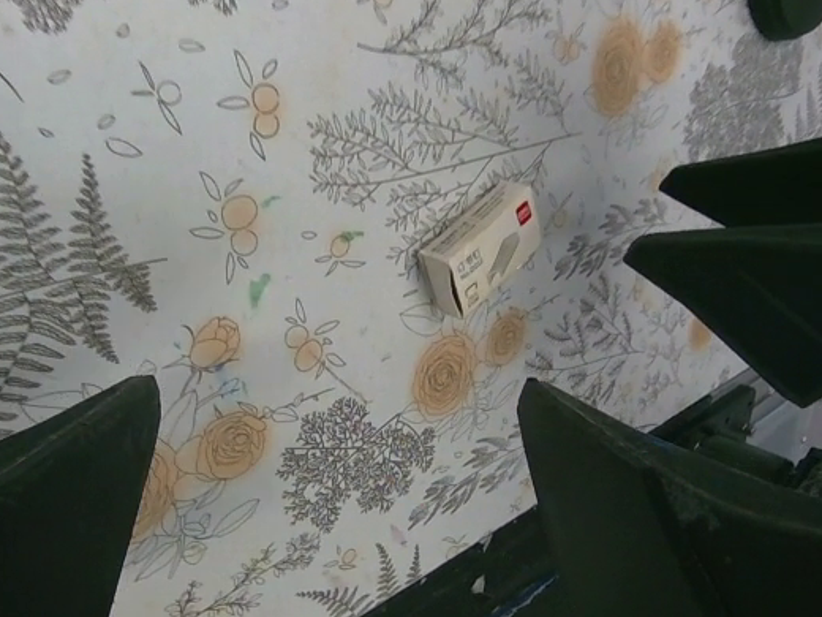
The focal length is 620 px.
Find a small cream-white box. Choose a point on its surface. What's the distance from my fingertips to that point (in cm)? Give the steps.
Where the fingertips would meet: at (339, 394), depth ≈ 14.9 cm
Small cream-white box: at (492, 241), depth ≈ 24.8 cm
Forward = object depth − fingertip depth = 24.8 − 14.9 = 9.9 cm
Right of the fingertips ≈ 6.0 cm
Down from the fingertips ≈ -4.9 cm
Total distance = √(forward² + right² + down²) = √(9.9² + 6.0² + (-4.9)²) = 12.6 cm
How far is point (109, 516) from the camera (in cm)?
11.8
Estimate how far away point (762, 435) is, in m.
0.58
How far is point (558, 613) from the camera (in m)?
0.41
